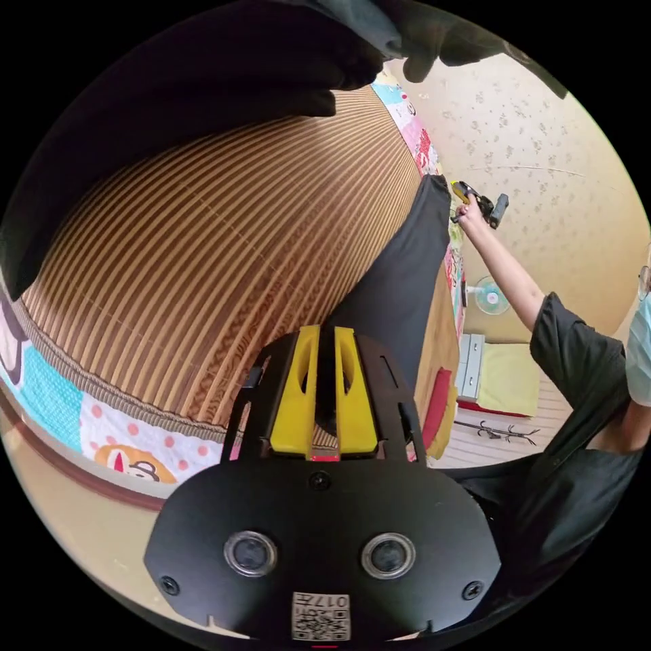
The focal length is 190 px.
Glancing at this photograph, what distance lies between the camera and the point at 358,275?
37.1 centimetres

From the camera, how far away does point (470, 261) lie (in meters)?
1.722

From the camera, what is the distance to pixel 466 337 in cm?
269.6

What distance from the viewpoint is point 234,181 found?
170 millimetres

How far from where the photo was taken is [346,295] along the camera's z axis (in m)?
0.340

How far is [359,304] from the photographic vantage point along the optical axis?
13.64 inches

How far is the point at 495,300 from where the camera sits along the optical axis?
1.523m

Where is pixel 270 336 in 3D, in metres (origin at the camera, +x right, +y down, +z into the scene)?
(-0.073, 0.006, 0.232)

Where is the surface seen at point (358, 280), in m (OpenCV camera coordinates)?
(0.059, -0.102, 0.371)

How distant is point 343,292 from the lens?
1.106 feet

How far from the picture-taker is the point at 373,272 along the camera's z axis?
0.394 meters
